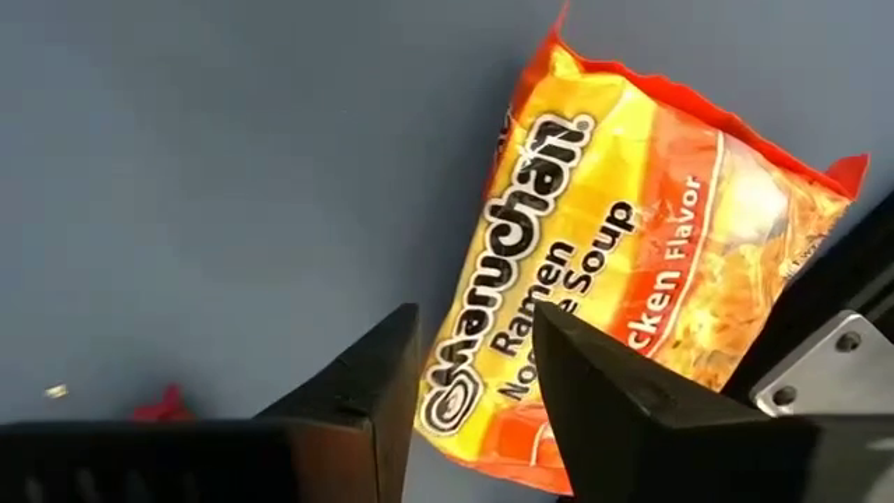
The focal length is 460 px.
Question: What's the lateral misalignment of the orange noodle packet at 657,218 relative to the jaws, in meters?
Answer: The off-center distance of the orange noodle packet at 657,218 from the gripper centerline is 0.051 meters to the right.

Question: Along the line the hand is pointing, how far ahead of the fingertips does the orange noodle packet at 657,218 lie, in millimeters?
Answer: Moving straight along its axis, the tool tip reaches the level of the orange noodle packet at 657,218 after 32 millimeters.

